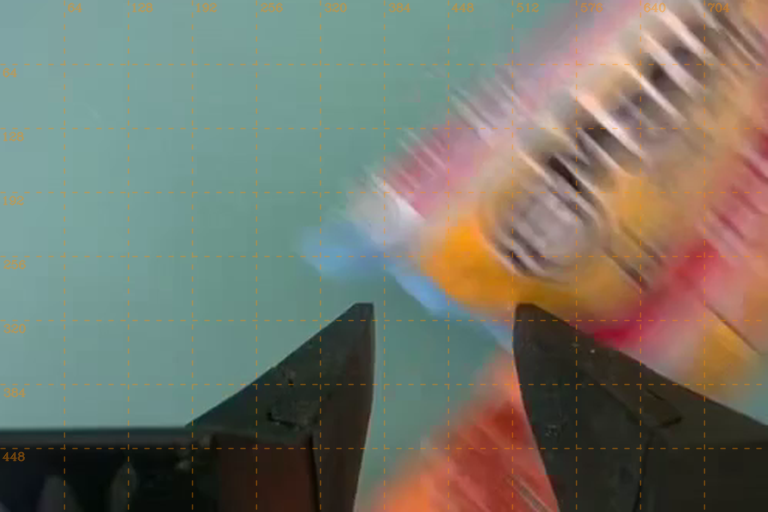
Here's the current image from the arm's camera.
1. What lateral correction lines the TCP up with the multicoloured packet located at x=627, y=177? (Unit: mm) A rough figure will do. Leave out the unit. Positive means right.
37
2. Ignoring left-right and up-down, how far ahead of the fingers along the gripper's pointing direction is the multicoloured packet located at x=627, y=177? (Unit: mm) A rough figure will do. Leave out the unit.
6
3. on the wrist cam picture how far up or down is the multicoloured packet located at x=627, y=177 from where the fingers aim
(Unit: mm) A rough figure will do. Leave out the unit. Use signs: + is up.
31
